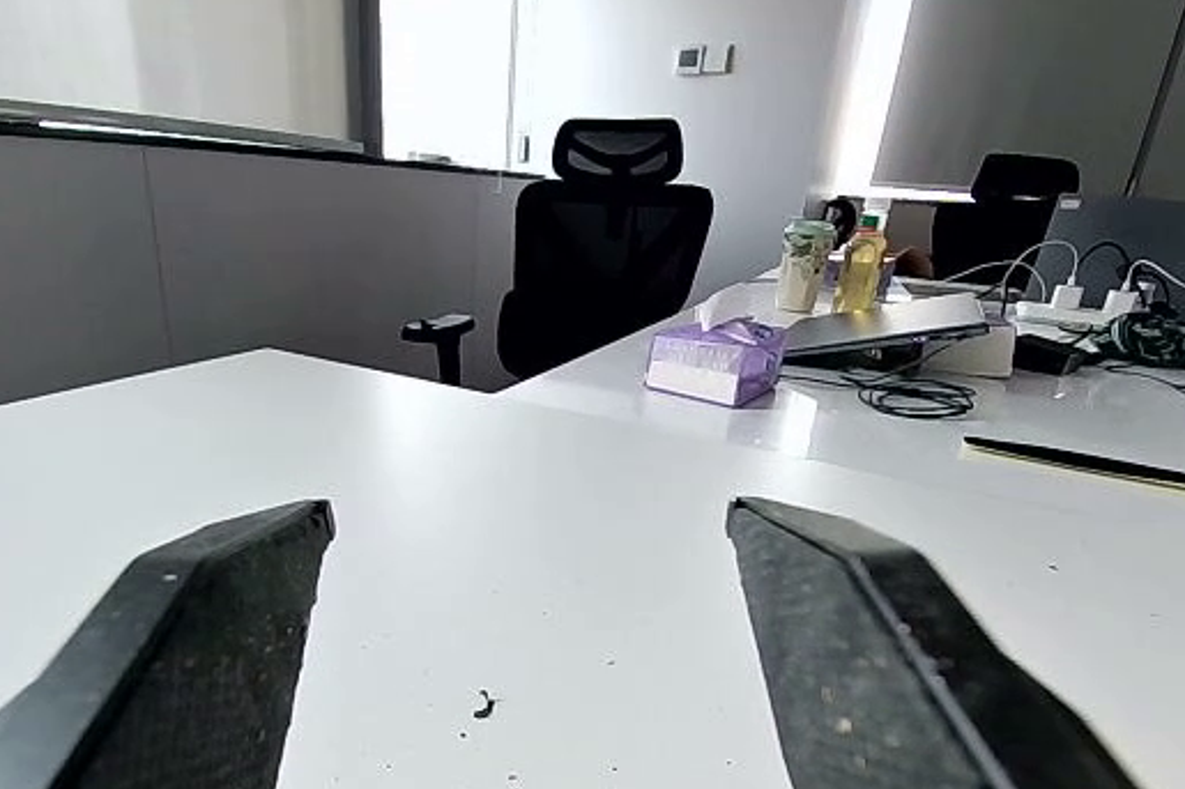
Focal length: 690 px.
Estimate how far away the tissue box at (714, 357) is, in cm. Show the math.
Physical span ≈ 12.4 cm
Opposite edges: (654, 344), (778, 372)
Span in the image = √((778 − 654)² + (372 − 344)²) = 127 px
Depth = focal length × physical span ÷ span in the image = 690 × 12.4 ÷ 127 = 67.4 cm
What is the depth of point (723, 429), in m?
0.59
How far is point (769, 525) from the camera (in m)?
0.09
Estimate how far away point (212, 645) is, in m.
0.07
